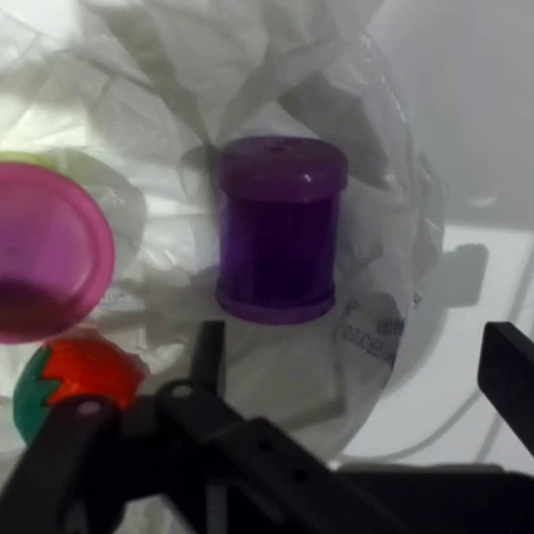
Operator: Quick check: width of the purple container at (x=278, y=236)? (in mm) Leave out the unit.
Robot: 41
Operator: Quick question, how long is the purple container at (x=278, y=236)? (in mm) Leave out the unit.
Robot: 68
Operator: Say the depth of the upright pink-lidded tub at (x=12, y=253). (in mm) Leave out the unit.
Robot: 147
